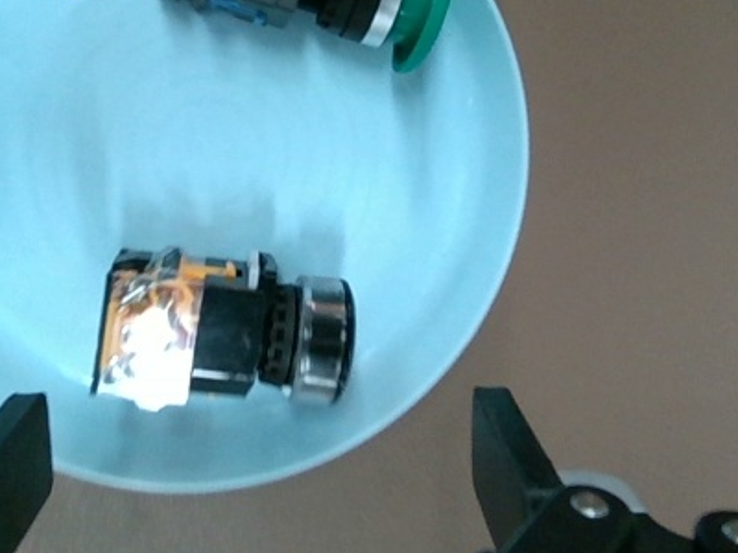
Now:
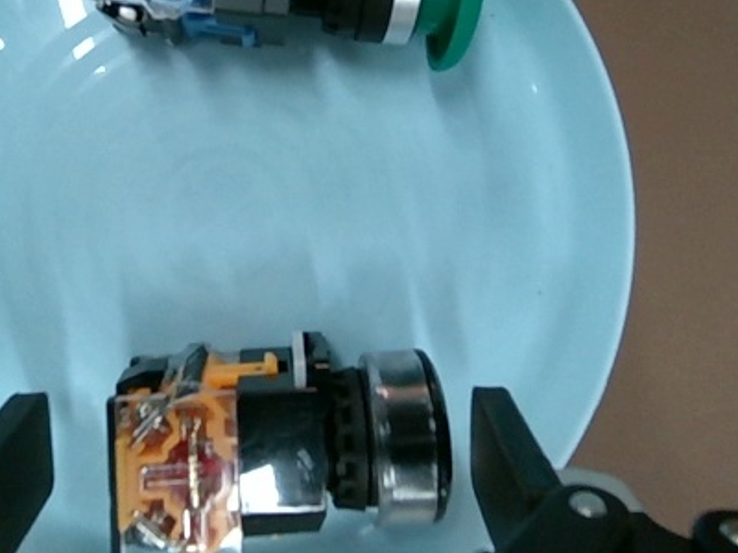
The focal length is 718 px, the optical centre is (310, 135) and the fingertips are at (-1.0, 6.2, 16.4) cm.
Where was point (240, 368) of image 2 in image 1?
[207, 268]
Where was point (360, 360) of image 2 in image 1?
[298, 280]
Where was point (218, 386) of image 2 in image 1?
[190, 277]
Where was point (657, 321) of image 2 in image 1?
[525, 294]
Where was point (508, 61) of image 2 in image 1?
[453, 75]
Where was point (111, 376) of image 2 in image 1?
[107, 258]
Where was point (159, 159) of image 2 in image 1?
[169, 100]
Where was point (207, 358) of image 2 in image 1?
[180, 258]
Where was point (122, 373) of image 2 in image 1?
[116, 257]
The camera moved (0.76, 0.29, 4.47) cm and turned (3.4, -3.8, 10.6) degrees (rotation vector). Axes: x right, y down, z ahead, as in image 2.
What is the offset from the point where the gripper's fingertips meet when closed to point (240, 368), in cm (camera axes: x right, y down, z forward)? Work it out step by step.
In image 1: (207, 268)
Lens distortion: small
With the camera's turn undone = (207, 268) rotated by (-3.4, 3.8, -10.6) degrees = (284, 324)
Shift in x = 284 - 240 = 44 px
Pixels from centre = 284 - 310 = -26 px
Depth = (focal length * move right - pixels from centre * move ahead) / shift = (718 * 0.76 - (-26) * 4.47) / 44 = (545.68 - (-116.22)) / 44 = 661.9 / 44 = 15.0 cm
Right of the camera = (x - centre x) * depth / focal length = (240 - 310) * 15.0 / 718 = -1.5 cm
Down from the camera = (y - centre y) * depth / focal length = (368 - 135) * 15.0 / 718 = 4.9 cm
From the fingertips = (right, down, depth) - fingertips = (-1.5, 4.9, 15.0) - (-1.0, 6.2, 16.4) = (-0.5, -1.3, -1.4) cm
Between the fingers? maybe
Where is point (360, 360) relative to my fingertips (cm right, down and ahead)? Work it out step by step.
In image 1: (298, 280)
Lens distortion: small
With the camera's turn undone = (298, 280) rotated by (-3.4, 3.8, -10.6) degrees = (377, 320)
Shift in y = 320 - 360 = -40 px
Pixels from centre = 320 - 135 = 185 px
Depth = (focal length * move down - pixels from centre * move ahead) / shift = (718 * 0.29 - 185 * 4.47) / (-40) = (208.22 - 826.95) / (-40) = -618.73 / (-40) = 15.5 cm
Right of the camera = (x - centre x) * depth / focal length = (360 - 310) * 15.5 / 718 = 1.1 cm
Down from the camera = (y - centre y) * depth / focal length = (360 - 135) * 15.5 / 718 = 4.9 cm
From the fingertips = (right, down, depth) - fingertips = (1.1, 4.9, 15.5) - (-1.0, 6.2, 16.4) = (2.1, -1.3, -0.9) cm
Between the fingers? maybe
